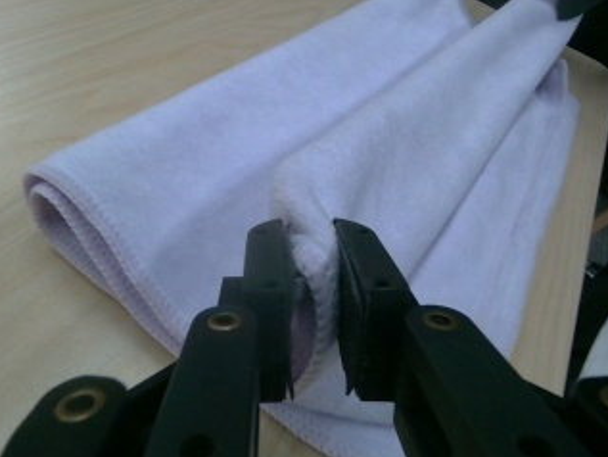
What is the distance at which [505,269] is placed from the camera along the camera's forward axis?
0.209 meters

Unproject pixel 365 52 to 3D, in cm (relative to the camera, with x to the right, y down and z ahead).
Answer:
(4.0, -11.6, 27.9)

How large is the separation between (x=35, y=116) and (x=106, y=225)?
0.371 ft

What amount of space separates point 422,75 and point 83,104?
0.174m

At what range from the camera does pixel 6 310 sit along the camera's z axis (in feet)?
0.441

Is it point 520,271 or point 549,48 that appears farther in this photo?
point 549,48

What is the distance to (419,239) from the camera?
178 mm

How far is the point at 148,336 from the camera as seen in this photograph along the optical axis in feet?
0.467

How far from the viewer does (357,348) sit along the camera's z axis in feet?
0.258

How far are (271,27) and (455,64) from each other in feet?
0.450

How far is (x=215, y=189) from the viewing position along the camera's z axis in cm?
17.3

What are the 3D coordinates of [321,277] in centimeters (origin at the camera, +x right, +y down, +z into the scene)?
(0.4, 1.1, 9.3)

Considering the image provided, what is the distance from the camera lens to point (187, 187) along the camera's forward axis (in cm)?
16.5

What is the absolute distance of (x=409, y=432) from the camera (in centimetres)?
6.8

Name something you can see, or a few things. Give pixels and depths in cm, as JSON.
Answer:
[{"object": "towel", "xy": [438, 160], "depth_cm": 20.3}]

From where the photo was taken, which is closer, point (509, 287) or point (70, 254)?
point (70, 254)

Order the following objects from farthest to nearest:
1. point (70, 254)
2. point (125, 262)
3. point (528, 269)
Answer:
point (528, 269) > point (70, 254) > point (125, 262)

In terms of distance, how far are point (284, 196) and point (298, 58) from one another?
0.514 feet
